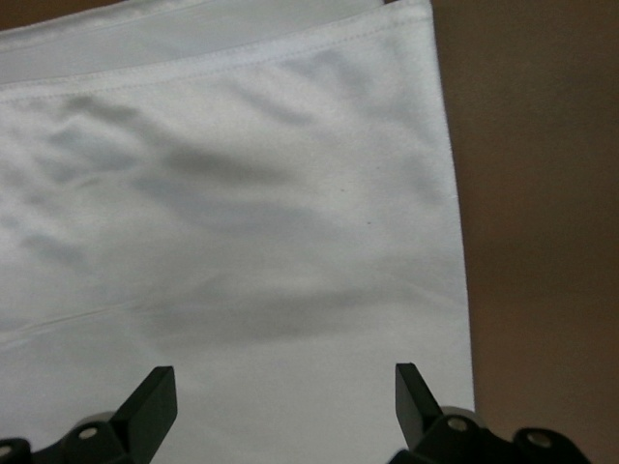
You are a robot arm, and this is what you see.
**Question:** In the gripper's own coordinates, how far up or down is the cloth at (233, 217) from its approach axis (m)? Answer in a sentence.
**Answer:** Move 0.062 m up.

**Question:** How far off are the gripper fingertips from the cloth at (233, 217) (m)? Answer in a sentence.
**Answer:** I estimate 0.098 m.

